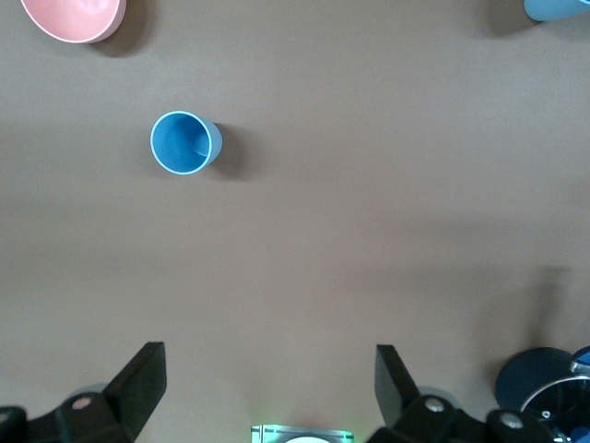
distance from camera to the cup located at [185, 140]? Approximately 21.2 inches.
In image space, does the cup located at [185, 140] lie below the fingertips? No.
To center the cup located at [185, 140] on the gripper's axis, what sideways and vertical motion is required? Left by 6.1 inches, then up by 5.5 inches.
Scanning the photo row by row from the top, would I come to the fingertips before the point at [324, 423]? Yes.
